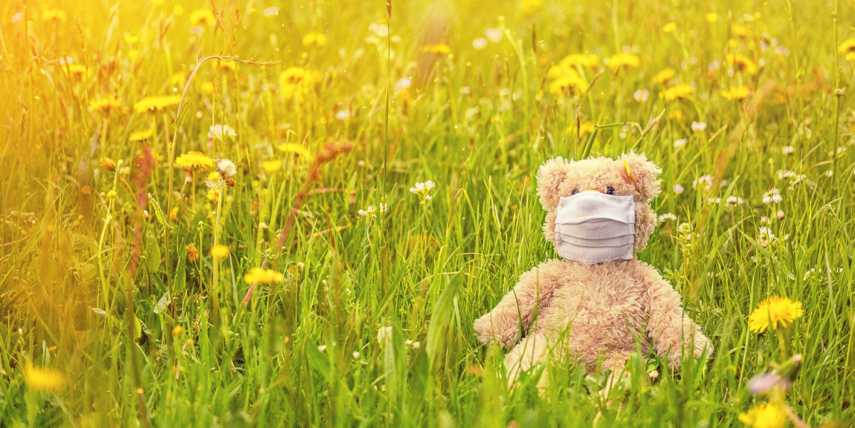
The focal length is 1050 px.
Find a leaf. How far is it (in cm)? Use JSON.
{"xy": [441, 317], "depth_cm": 90.1}
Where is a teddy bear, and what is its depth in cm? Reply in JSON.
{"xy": [593, 277], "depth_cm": 101.9}
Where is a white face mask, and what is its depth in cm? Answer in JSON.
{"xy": [595, 227], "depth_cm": 101.3}
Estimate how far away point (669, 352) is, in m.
0.98
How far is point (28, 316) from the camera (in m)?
1.03
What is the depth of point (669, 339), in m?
0.98
